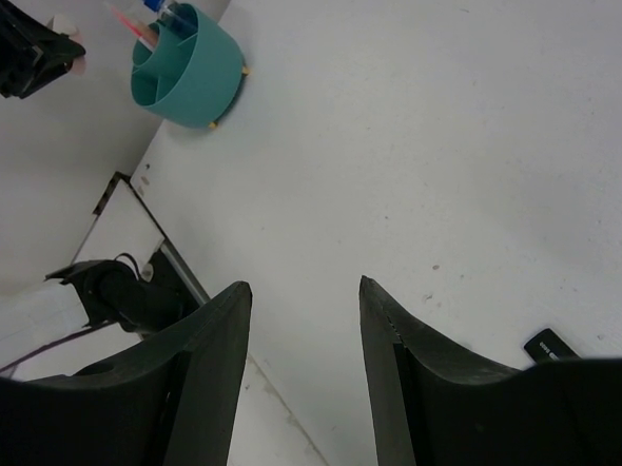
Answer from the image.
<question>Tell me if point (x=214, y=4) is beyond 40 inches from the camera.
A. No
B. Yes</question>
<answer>A</answer>
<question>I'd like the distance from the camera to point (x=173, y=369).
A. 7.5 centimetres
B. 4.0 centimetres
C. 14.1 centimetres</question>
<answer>A</answer>
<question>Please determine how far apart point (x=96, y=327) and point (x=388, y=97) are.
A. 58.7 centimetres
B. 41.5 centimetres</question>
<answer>B</answer>
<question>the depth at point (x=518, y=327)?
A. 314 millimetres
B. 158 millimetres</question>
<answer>A</answer>
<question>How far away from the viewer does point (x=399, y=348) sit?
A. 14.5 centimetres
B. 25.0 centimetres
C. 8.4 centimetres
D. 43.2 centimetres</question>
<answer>C</answer>
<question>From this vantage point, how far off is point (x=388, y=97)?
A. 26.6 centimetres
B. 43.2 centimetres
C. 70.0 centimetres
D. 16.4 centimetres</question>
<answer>B</answer>
